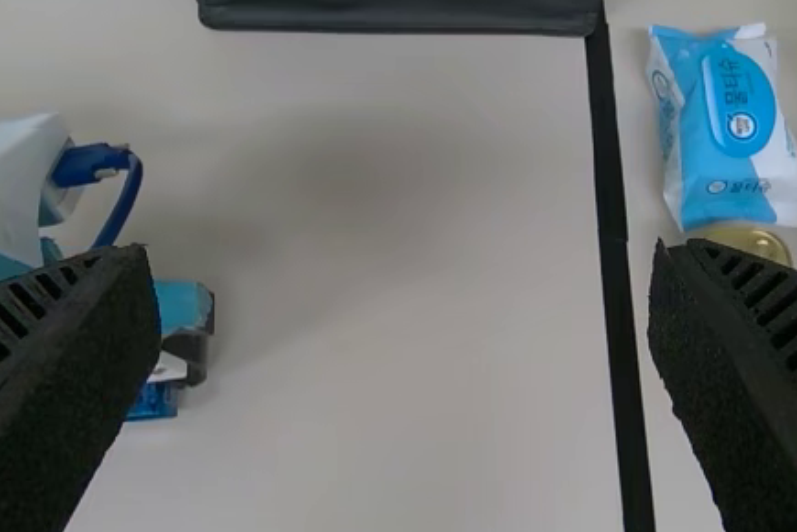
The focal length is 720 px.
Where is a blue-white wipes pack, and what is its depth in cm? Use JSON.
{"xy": [737, 169], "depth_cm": 44.5}
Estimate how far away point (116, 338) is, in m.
0.098
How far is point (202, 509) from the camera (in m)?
0.400
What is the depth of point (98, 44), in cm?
53.4
